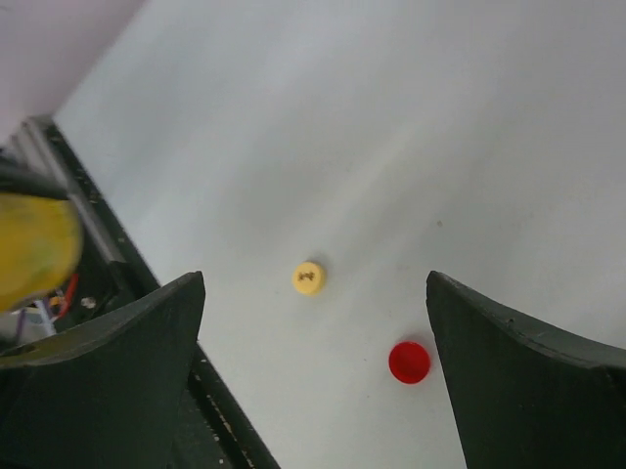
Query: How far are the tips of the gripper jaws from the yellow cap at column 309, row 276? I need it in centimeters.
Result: 20.9 cm
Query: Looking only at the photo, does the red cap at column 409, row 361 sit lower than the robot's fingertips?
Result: yes
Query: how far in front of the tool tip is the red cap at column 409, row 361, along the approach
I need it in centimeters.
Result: 3.4 cm
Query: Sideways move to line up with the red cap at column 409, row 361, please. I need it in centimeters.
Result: 7.5 cm right
